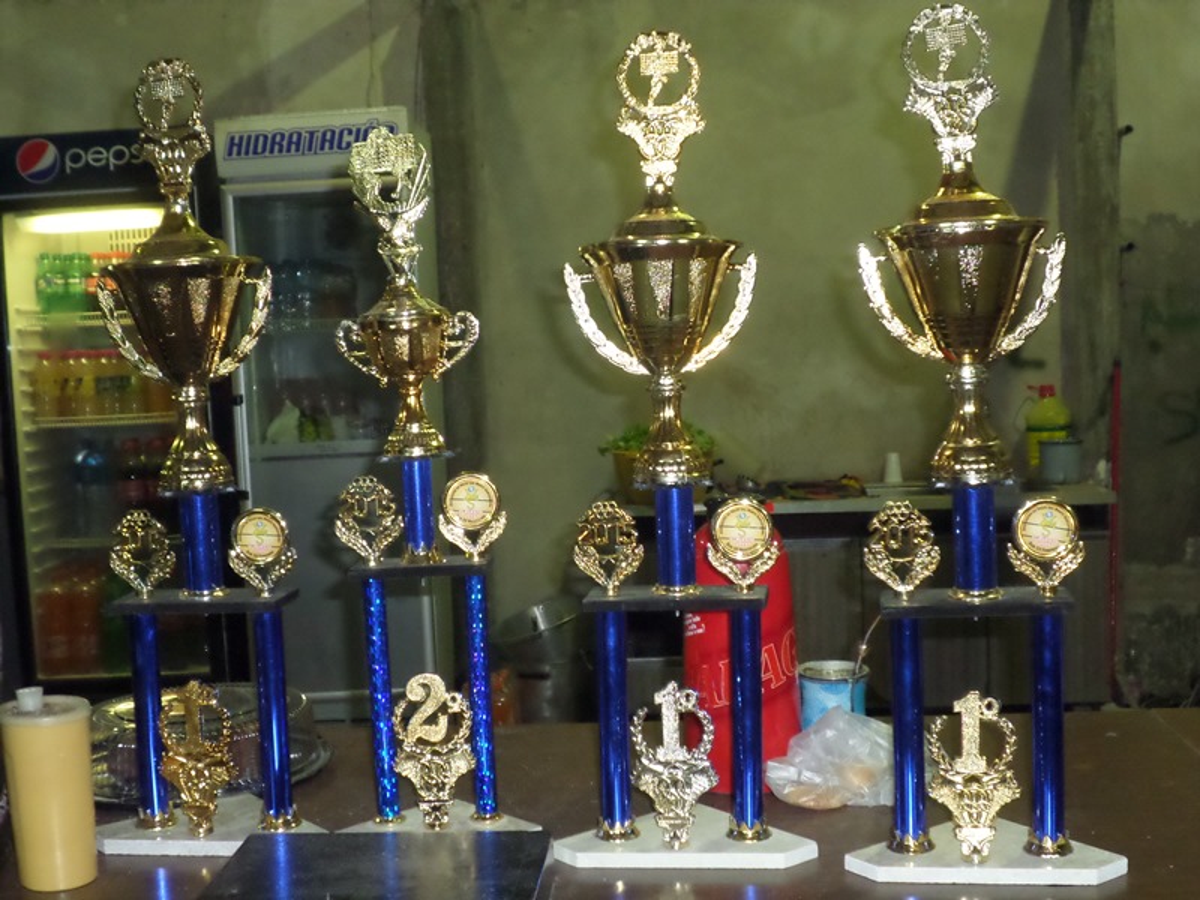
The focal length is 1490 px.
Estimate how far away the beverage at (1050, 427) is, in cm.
438.5
